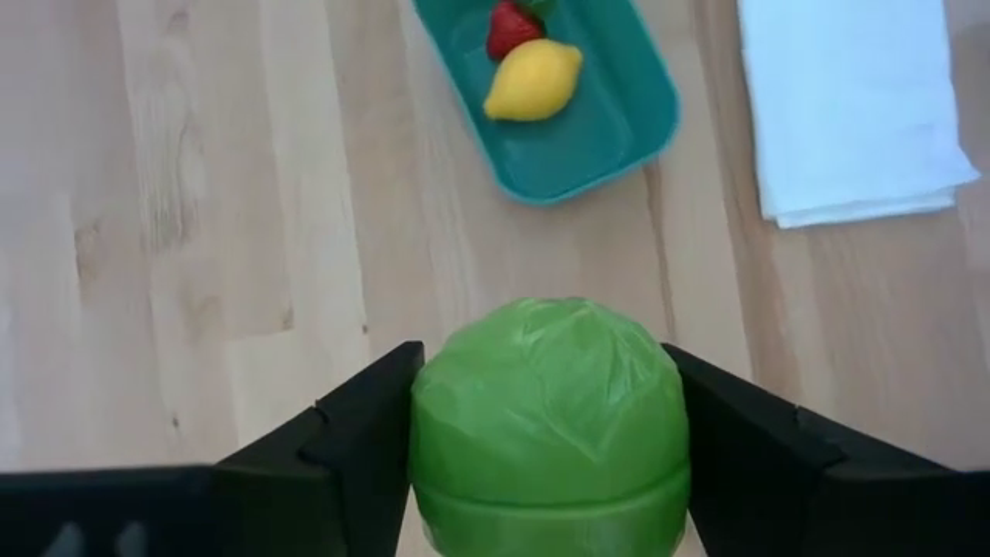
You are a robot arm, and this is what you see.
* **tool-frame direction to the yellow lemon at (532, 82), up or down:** Up.
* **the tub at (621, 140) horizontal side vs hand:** Right.
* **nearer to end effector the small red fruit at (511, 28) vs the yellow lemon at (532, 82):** The yellow lemon.
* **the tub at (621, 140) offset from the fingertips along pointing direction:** 22.6 cm.
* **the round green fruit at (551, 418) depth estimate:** 7.2 cm.
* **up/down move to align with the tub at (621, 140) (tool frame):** 3.3 cm up.
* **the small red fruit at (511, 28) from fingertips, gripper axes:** 0.4 cm left; 9.6 cm up; 22.6 cm forward.
